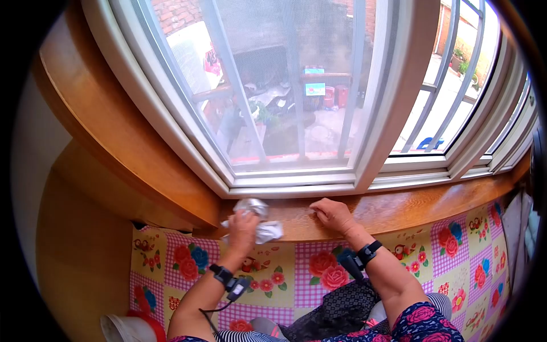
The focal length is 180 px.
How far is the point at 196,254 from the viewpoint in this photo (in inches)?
25.55

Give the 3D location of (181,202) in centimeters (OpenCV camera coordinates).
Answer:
(-22.3, 7.2, 35.8)

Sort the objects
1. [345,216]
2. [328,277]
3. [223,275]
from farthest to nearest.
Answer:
[328,277], [345,216], [223,275]

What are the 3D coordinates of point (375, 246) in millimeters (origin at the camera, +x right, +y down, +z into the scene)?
(221, 171, 326)

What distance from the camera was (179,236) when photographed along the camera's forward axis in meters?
0.672

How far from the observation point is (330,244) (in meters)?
0.594

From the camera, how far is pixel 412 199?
1.514 ft

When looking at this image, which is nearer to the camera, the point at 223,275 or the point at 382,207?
the point at 223,275

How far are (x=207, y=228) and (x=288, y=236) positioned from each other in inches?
10.63

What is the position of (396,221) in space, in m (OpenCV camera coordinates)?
(0.368, 0.158, 0.436)

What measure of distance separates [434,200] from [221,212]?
76.3 cm

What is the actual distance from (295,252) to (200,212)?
14.98 inches

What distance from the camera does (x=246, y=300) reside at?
1.749 feet

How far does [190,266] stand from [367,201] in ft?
2.480

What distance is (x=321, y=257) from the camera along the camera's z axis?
0.588 metres

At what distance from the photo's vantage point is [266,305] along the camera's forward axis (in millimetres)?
516

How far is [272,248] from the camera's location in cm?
62.2

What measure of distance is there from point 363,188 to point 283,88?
8.082 ft

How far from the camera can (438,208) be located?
0.416 metres

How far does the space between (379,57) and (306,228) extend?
0.458 m

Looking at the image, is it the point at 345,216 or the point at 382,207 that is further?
the point at 382,207

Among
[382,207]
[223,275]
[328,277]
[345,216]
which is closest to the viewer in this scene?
[223,275]
